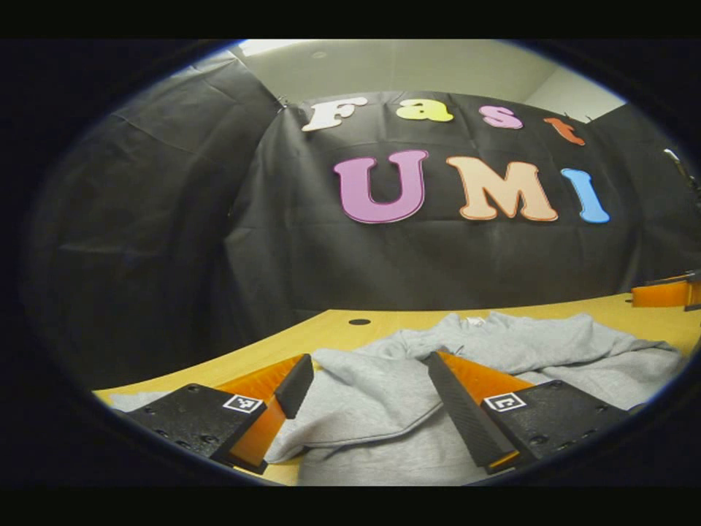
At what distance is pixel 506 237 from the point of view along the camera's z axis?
0.612 meters

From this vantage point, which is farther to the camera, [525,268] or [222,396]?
[525,268]

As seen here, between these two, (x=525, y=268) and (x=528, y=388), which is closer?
(x=528, y=388)

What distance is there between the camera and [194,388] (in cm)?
7.4

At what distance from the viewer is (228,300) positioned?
72.5 cm

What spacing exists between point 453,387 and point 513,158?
0.882 meters

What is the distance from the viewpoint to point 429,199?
26.32 inches

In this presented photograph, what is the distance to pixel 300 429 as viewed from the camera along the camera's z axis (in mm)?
137

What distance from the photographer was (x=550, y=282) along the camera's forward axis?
53.7 cm

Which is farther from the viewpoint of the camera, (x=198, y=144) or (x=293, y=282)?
(x=293, y=282)

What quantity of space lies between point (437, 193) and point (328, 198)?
1.148 feet

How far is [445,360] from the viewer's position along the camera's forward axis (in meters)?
0.124

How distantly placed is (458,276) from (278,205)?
655 mm

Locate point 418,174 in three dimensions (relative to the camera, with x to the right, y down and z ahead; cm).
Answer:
(20.8, -32.0, 67.0)

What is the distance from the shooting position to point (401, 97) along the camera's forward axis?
27.87 inches

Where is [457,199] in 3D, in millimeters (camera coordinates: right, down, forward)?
(328, -230, 646)

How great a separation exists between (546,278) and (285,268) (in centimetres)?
87.0
